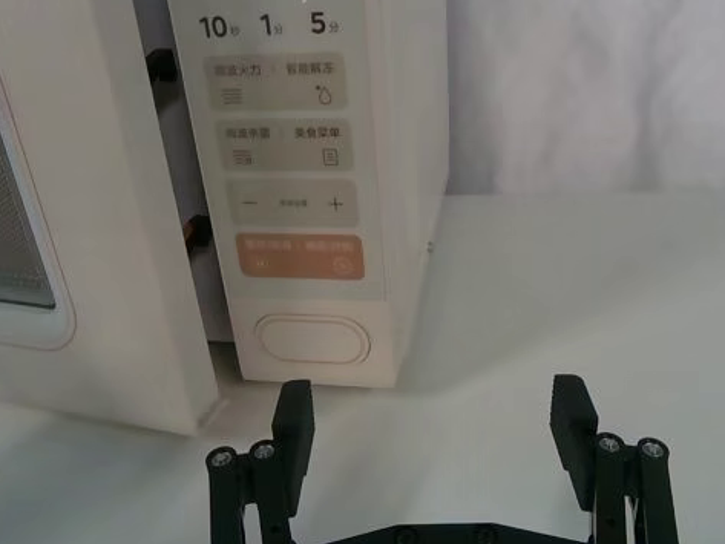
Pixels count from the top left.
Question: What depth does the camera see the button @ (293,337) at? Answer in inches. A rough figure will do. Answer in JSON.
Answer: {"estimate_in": 11}

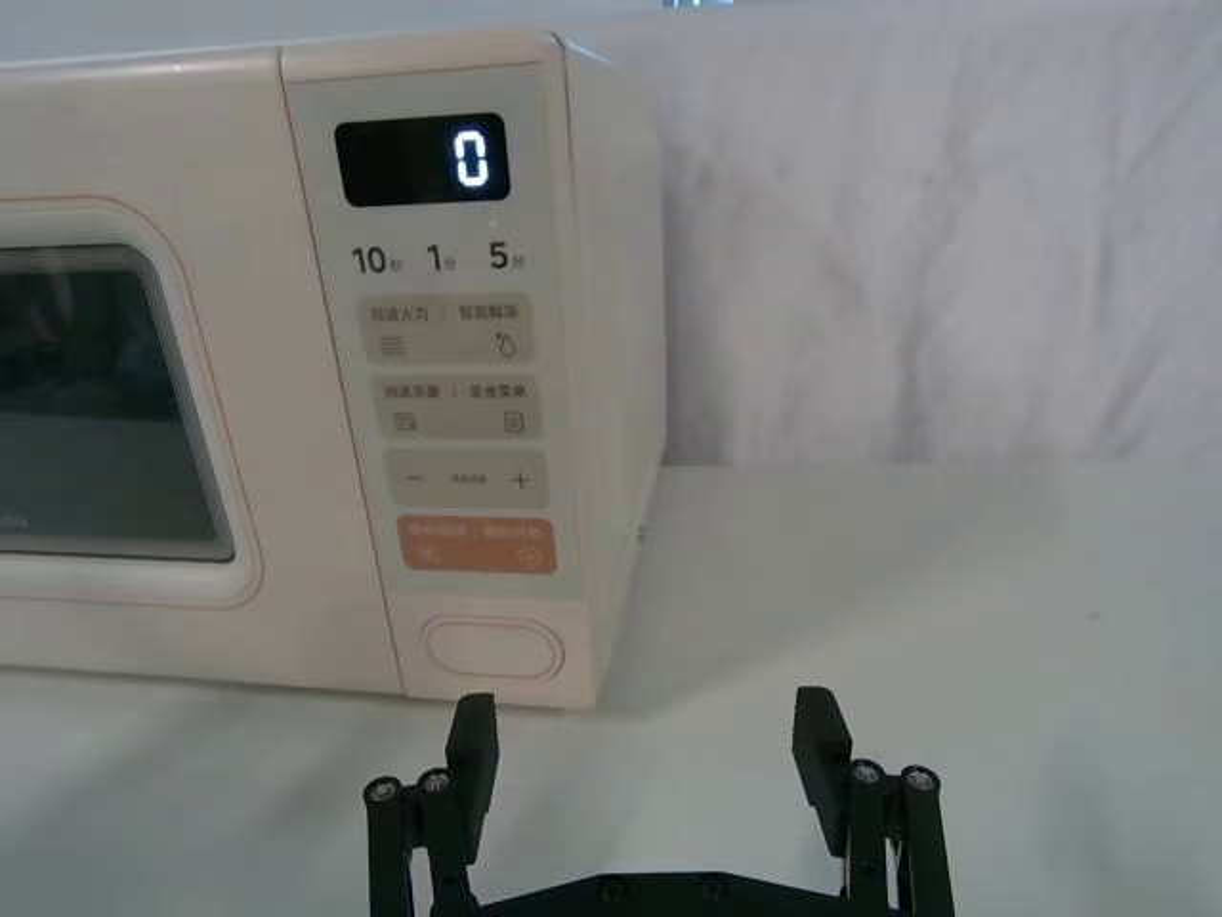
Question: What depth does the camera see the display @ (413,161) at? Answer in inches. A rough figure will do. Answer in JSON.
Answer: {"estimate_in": 9}

